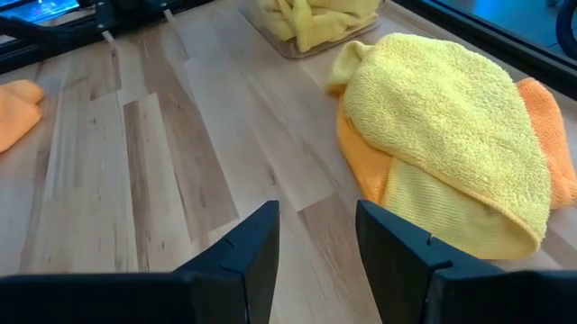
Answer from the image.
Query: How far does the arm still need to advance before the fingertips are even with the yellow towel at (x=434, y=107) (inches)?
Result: Looks like 5.2 in.
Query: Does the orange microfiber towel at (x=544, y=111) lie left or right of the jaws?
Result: My answer: right.
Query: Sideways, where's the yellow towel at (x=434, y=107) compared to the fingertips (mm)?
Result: Estimate: 98 mm to the right.
